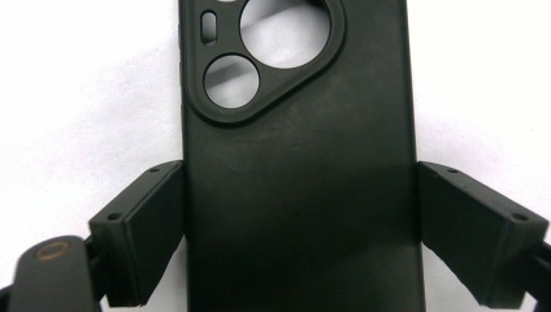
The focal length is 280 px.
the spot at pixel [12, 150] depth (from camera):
10.0 cm
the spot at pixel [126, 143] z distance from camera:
10.0 cm
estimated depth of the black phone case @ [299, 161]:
8.2 cm
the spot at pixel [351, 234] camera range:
8.2 cm
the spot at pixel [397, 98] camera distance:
8.4 cm
